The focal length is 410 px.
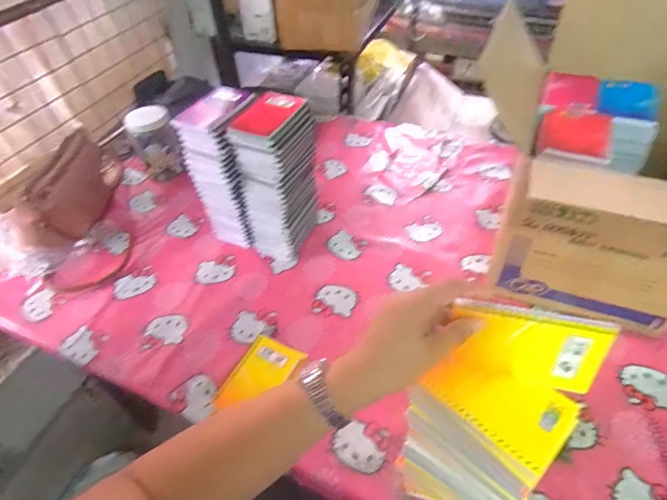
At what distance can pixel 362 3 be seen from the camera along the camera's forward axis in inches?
43.75

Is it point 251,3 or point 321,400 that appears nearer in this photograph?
point 321,400

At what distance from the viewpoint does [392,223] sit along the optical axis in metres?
0.895

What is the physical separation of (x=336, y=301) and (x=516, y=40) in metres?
0.560

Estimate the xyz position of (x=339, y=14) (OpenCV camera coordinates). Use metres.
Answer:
(0.017, -0.627, 1.098)

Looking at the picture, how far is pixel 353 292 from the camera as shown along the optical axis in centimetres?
77.9

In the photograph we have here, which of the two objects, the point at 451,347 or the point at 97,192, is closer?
the point at 451,347

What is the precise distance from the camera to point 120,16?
104.7 centimetres

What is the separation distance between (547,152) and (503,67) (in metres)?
0.258

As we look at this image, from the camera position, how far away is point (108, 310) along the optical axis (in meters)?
0.766

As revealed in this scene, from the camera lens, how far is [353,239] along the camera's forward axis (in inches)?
34.08

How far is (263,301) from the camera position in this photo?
0.779 m

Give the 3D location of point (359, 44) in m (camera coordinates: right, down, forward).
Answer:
(0.074, -0.591, 1.187)

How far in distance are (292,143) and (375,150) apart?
0.443 m

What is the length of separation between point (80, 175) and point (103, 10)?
1.440 ft

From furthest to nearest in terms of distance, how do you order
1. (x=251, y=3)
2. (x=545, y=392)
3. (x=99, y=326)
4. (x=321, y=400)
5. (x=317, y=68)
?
(x=317, y=68)
(x=251, y=3)
(x=99, y=326)
(x=545, y=392)
(x=321, y=400)

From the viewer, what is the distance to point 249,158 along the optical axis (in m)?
0.698

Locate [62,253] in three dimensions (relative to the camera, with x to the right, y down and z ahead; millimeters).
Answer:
(-536, 8, 822)

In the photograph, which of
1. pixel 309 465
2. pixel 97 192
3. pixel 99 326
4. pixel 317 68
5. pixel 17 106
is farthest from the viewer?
pixel 317 68

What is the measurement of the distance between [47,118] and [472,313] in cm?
99.6

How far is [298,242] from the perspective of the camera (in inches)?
33.08

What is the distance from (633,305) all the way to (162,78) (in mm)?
1155

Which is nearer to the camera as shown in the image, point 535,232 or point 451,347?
point 451,347
